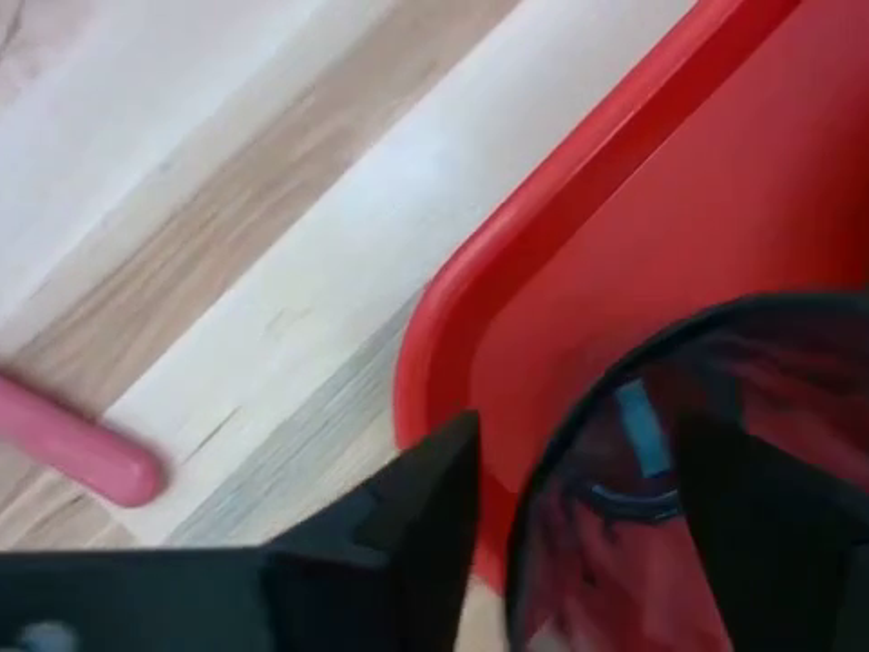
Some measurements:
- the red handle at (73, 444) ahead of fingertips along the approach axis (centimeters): 6.8
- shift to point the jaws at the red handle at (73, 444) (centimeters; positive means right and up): -15.7, -4.4
